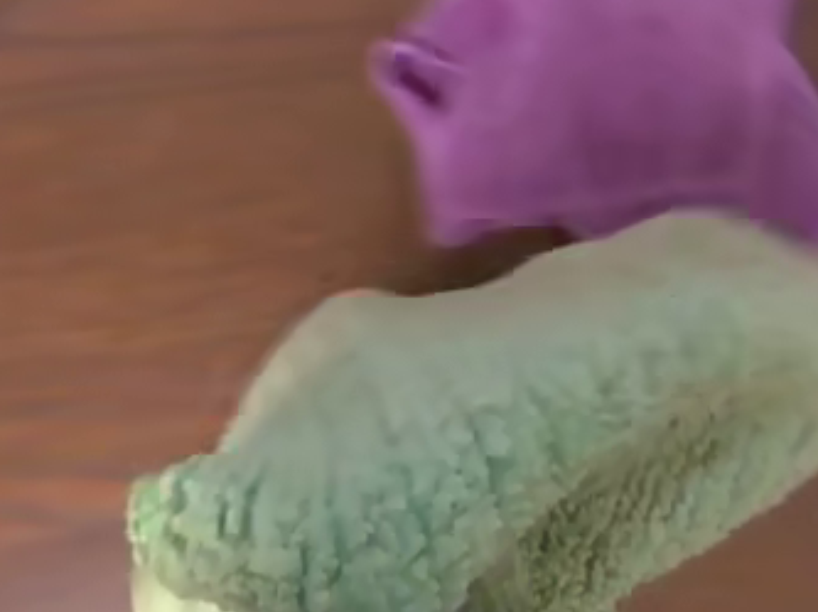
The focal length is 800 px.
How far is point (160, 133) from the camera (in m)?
0.368
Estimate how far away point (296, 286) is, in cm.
34.7
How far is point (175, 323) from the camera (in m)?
0.351
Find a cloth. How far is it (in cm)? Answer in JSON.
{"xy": [593, 79], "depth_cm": 30.0}
